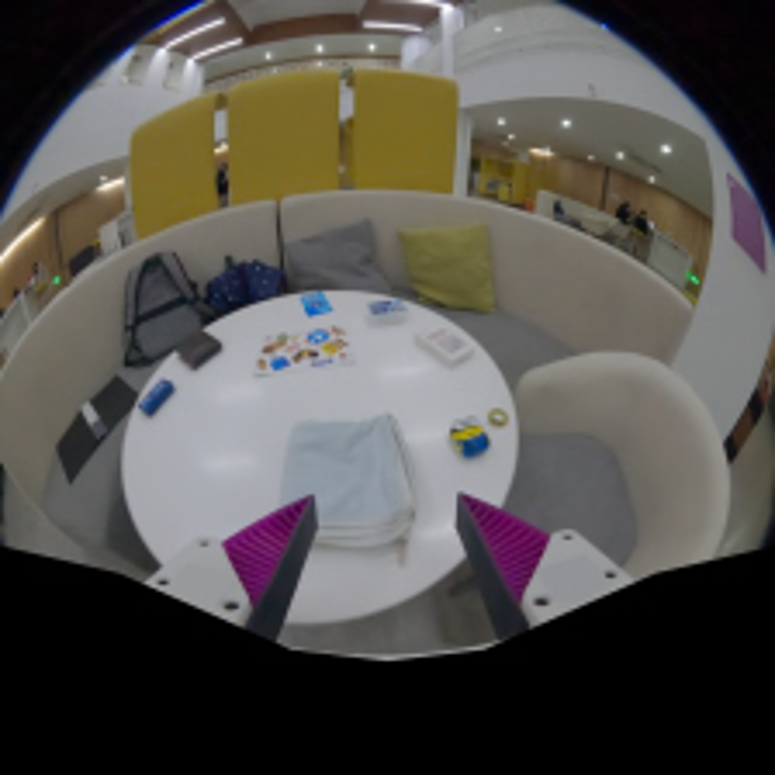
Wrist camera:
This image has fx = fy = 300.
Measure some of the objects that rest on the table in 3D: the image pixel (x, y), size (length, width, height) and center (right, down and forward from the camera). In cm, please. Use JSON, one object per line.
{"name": "light blue folded cloth", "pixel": [358, 475], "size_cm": [20.6, 18.3, 2.8], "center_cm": [-5.9, 12.8, 42.0]}

